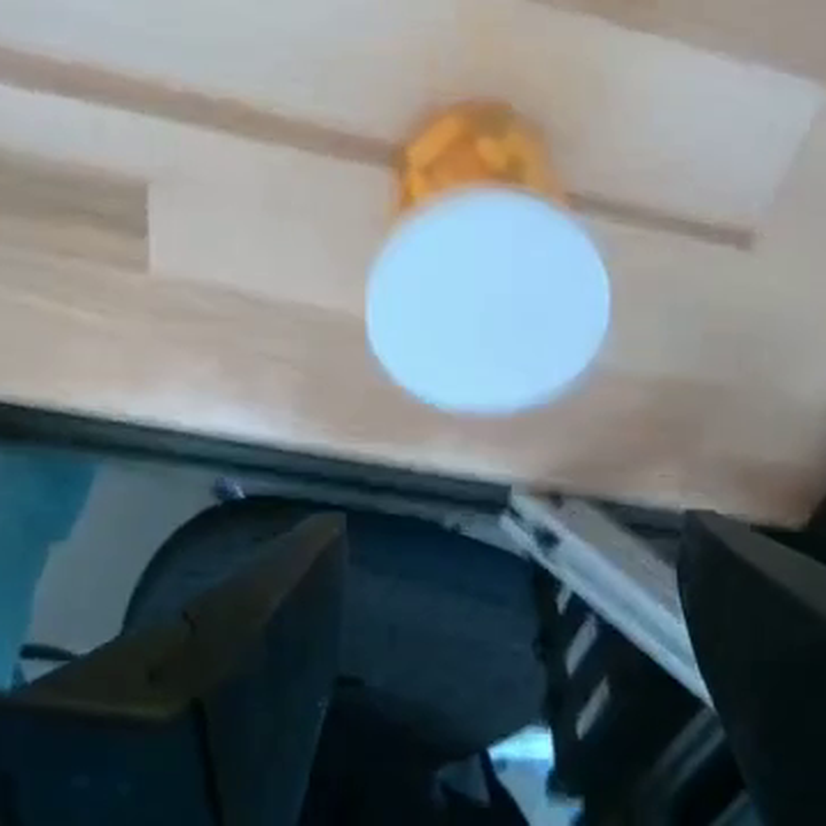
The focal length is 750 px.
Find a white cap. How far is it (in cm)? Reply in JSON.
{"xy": [487, 287], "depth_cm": 13.2}
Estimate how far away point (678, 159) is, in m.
0.18
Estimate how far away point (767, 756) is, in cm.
8.1
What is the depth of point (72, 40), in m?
0.17
